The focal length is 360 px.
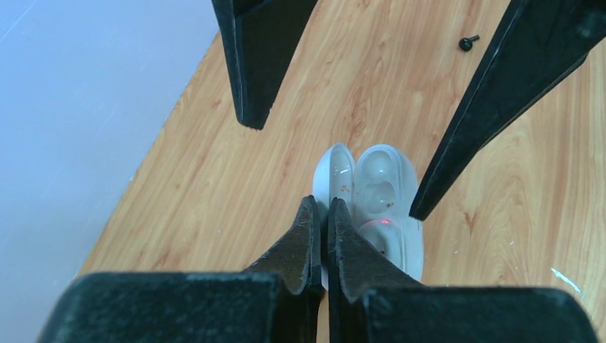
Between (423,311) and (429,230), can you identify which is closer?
(423,311)

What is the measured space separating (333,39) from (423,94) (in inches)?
7.50

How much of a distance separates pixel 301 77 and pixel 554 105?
1.125ft

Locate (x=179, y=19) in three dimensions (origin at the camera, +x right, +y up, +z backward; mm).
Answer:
(-209, 258, -620)

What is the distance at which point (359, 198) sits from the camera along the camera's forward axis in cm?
15.7

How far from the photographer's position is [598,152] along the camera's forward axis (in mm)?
349

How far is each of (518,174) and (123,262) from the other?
52.0 centimetres

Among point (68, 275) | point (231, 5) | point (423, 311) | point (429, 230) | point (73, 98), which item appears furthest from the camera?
point (68, 275)

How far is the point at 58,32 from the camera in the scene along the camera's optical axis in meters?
0.473

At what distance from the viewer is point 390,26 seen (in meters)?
0.538

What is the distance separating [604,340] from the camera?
0.936 ft

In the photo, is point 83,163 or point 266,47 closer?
point 266,47

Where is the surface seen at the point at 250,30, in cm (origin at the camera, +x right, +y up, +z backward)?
(-1.7, 4.7, -11.9)

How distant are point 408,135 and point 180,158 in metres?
0.348

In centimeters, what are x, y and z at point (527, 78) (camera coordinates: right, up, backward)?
(4.9, 2.0, -7.5)

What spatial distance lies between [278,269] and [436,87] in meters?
0.439

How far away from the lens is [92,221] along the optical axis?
555 millimetres

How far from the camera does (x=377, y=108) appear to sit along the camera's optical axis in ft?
1.572

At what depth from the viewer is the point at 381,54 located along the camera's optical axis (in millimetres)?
518

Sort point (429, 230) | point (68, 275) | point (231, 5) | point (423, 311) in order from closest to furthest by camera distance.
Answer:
1. point (423, 311)
2. point (231, 5)
3. point (429, 230)
4. point (68, 275)

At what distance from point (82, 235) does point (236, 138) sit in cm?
26.3

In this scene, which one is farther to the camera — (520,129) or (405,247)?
(520,129)

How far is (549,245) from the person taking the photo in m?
0.331
